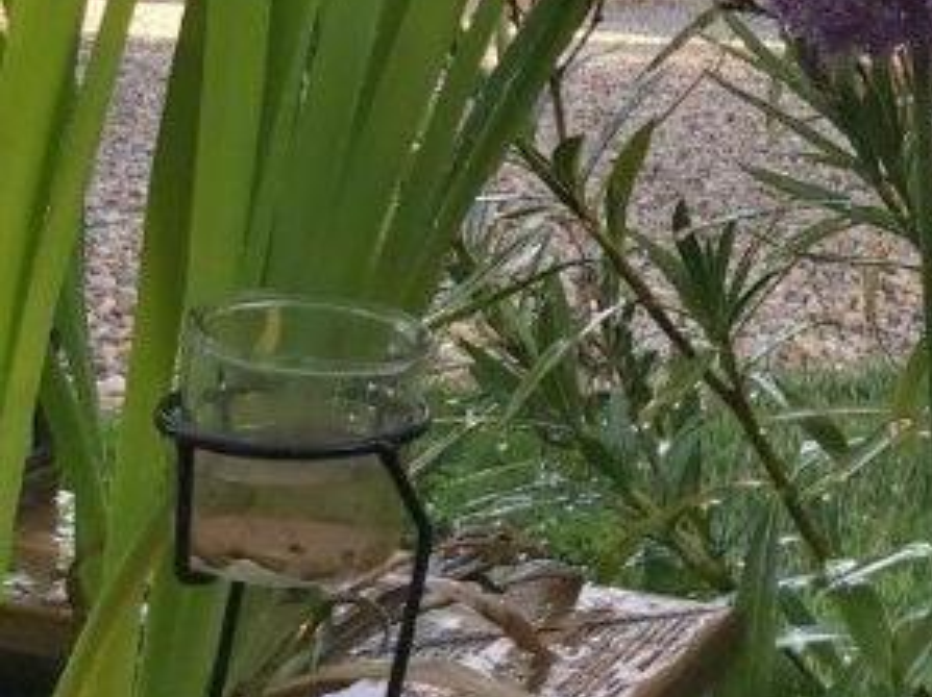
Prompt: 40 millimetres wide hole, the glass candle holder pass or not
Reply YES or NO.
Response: NO

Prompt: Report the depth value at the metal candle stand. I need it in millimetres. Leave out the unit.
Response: 1118

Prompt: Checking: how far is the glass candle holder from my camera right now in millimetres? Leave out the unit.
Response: 1090

